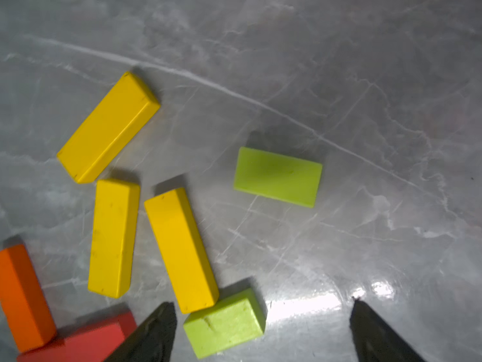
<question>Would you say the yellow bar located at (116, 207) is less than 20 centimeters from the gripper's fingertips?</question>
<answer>yes</answer>
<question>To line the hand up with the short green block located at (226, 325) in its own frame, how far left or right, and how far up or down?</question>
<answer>left 2.4 centimeters, down 7.9 centimeters</answer>
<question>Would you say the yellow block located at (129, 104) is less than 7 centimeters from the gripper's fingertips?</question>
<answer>no</answer>
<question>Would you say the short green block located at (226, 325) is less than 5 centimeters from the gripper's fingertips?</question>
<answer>no</answer>
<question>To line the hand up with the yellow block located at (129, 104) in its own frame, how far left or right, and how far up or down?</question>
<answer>left 10.1 centimeters, up 6.7 centimeters</answer>
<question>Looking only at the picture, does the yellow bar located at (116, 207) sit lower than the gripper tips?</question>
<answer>no</answer>
